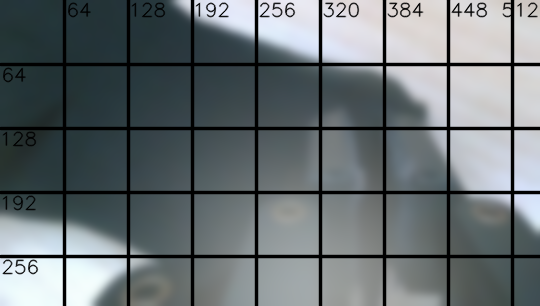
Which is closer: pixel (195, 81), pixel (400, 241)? Pixel (400, 241).
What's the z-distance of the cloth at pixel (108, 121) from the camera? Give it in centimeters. 13.6 cm.
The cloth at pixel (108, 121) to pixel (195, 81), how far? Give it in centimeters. 3.0 cm.
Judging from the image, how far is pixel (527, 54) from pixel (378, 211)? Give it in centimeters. 9.6 cm.
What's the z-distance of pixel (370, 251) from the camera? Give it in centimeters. 9.3 cm.
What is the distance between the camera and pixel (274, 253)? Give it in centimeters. 6.2 cm.
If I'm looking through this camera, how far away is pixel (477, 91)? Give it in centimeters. 13.8 cm.
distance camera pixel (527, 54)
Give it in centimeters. 13.9 cm.
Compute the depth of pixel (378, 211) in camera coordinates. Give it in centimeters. 9.4 cm.
